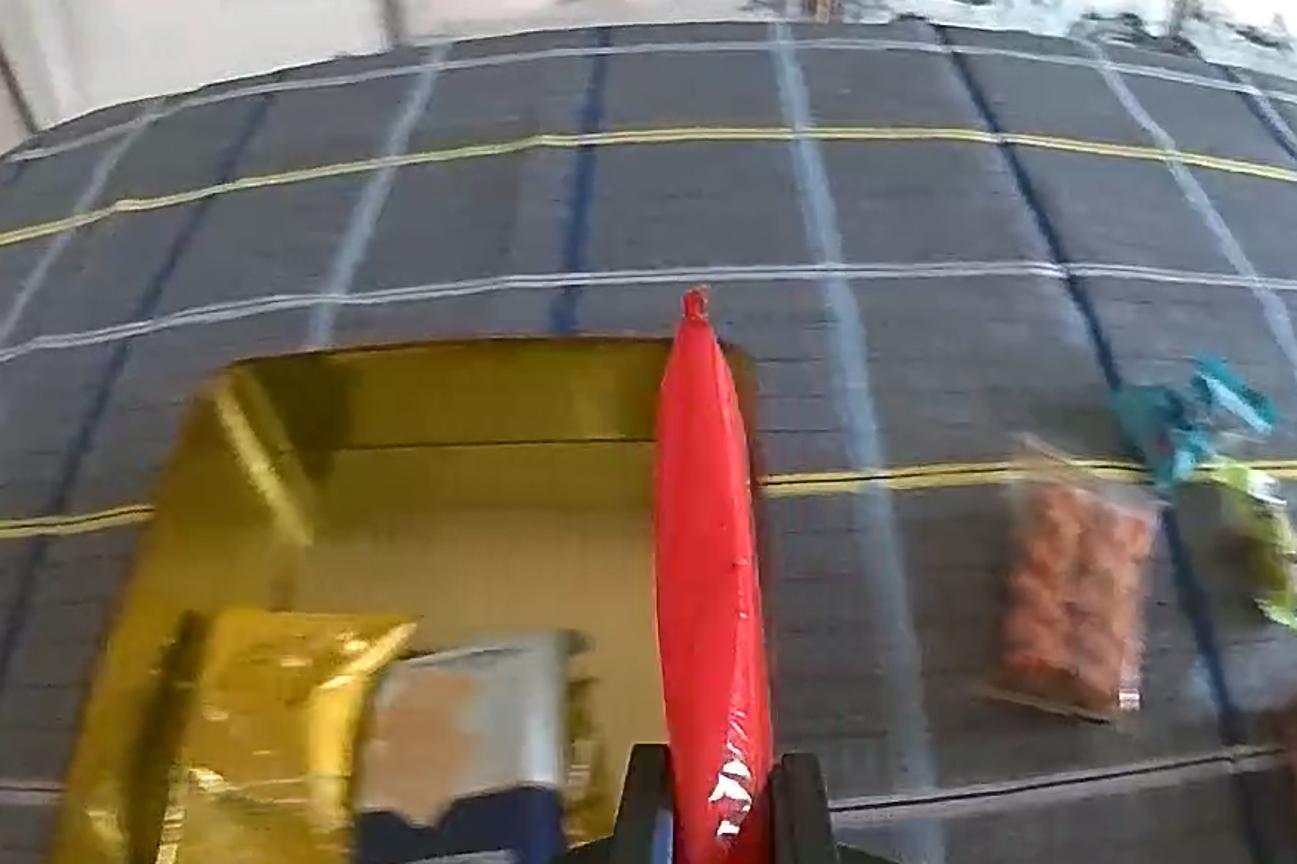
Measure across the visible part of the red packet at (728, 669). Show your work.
Physical span: about 1.4 cm
Edges: (661, 673), (766, 667)
Span in the image = sqrt((766 - 661)^2 + (673 - 667)^2) = 105 px
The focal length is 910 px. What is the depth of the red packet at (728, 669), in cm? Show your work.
Distance from the camera = focal length * physical span / span in the image = 910 * 1.4 / 105 = 12.1 cm
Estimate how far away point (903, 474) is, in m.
0.297
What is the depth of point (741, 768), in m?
0.109
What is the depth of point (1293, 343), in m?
0.344
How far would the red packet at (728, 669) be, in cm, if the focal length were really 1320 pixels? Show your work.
Distance from the camera = focal length * physical span / span in the image = 1320 * 1.4 / 105 = 17.6 cm
